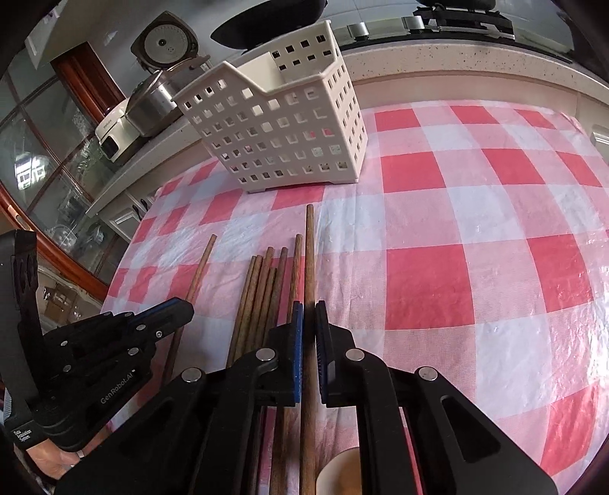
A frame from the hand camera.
1. whether the spot at (x=256, y=91) is farther from the viewer than the spot at (x=359, y=90)
Write 1 for yes and 0 for no.
0
2. Where along the depth axis is the spot at (x=265, y=218), counting from the camera? Report lengths in m. Tell me briefly.
The camera is 0.232 m from the spot at (x=265, y=218).
3. The spot at (x=254, y=285) farther than the spot at (x=477, y=324) by? Report lengths in m. Tell me briefly.
0.078 m, approximately.
